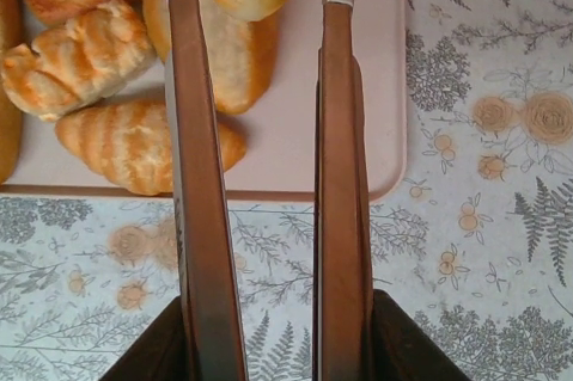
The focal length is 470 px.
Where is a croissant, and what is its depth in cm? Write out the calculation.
Position in the image: (80, 60)
Opposite edges: (8, 96), (144, 31)
Span in pixels = √((144 - 8)² + (96 - 31)²) = 151 px
Real span ≈ 10.7 cm
Distance = focal length × real span / span in pixels = 470 × 10.7 / 151 = 33.3 cm
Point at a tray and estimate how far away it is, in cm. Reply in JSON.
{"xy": [274, 172], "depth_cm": 35.2}
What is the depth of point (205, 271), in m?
0.082
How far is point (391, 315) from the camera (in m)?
0.078
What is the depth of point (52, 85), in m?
0.331
